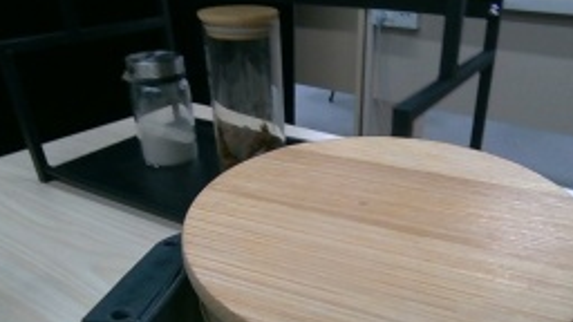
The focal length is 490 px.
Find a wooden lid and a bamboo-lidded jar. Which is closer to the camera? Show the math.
Wooden lid: pixel (233, 23), depth ≈ 38.6 cm
Bamboo-lidded jar: pixel (399, 260), depth ≈ 6.2 cm
Comparison: 6.2 < 38.6
Answer: bamboo-lidded jar
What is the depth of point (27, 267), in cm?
37.0
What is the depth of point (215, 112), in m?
0.440
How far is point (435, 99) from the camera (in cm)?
30.4
